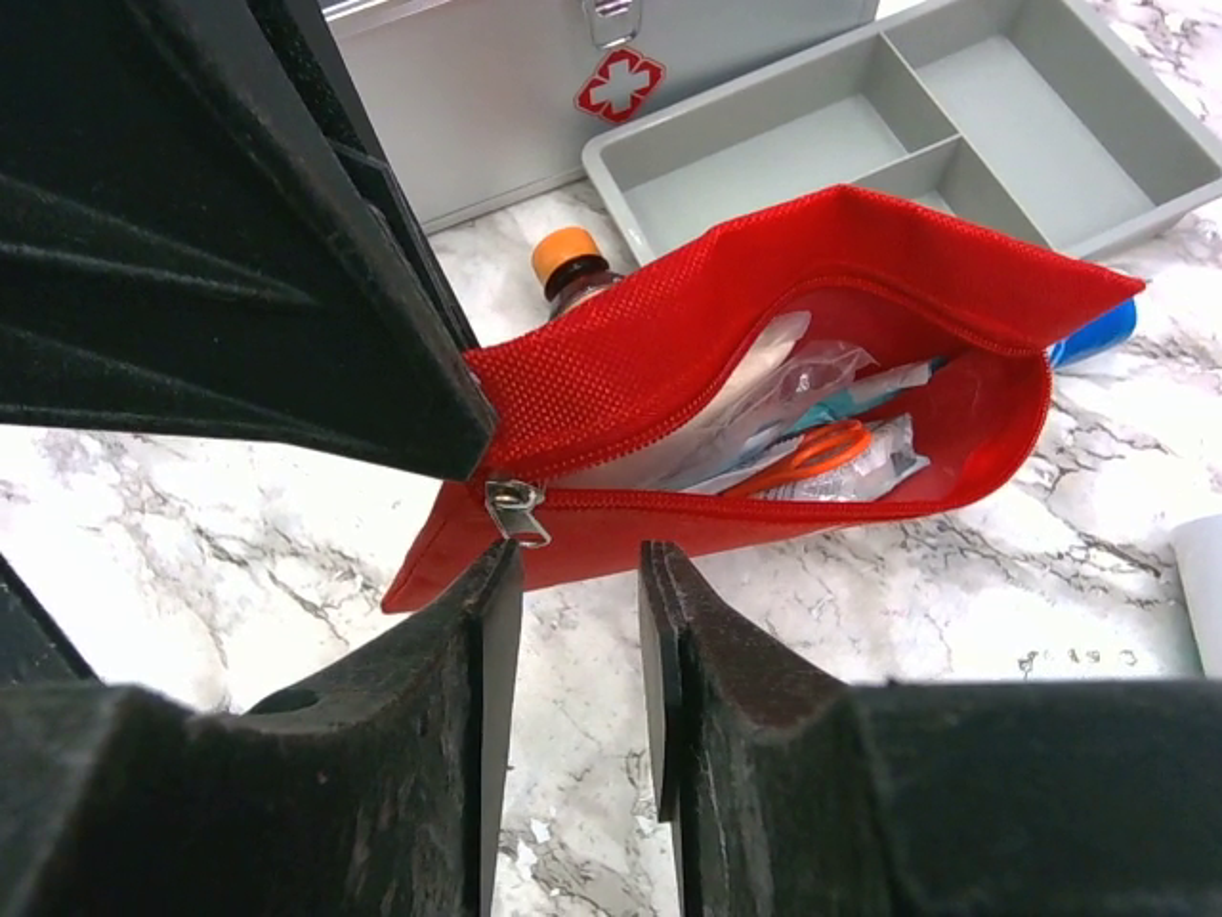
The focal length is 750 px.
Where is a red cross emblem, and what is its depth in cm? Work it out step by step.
Position in the image: (625, 77)
Edge pixels: (599, 115), (642, 57)
Span in the image = sqrt((642 - 599)**2 + (115 - 57)**2) = 72 px
Actual span ~ 3.0 cm
Distance from the camera = focal length * actual span / span in the image = 750 * 3.0 / 72 = 31.2 cm
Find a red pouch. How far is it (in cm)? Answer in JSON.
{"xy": [898, 277], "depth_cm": 17.7}
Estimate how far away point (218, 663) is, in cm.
29.8
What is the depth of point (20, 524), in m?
0.326
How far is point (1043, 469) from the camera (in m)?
0.298
